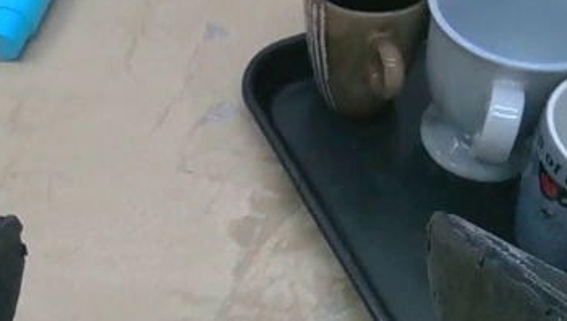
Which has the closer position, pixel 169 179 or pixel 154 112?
pixel 169 179

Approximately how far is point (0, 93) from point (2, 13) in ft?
0.166

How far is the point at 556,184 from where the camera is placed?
0.970 ft

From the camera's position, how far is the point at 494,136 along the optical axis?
0.989 feet

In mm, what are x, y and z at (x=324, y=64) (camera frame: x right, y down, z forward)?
(21, -51, 371)

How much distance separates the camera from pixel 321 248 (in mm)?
356

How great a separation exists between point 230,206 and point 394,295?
0.095 m

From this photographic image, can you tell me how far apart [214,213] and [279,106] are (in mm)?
81

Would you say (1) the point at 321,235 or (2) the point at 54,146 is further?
(2) the point at 54,146

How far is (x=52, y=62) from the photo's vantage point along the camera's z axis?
435mm

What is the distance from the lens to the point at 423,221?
36.5 centimetres

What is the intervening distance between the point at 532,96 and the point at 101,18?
283mm

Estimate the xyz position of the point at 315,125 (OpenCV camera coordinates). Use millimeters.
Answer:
(17, -20, 403)

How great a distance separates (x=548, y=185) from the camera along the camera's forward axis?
0.301 m

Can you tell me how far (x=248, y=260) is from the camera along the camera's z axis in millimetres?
350

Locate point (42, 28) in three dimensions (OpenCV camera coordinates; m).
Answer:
(-0.161, -0.088, 0.456)

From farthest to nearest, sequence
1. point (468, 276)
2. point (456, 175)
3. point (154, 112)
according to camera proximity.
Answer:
point (154, 112) > point (456, 175) > point (468, 276)

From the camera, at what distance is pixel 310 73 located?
0.425 meters

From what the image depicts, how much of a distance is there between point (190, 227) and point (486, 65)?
16.4 cm

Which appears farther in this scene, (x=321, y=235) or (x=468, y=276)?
(x=321, y=235)

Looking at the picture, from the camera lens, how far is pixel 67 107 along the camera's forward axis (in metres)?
0.413

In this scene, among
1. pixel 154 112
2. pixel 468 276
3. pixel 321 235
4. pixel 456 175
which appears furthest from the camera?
pixel 154 112

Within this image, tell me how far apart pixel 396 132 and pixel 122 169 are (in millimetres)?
154
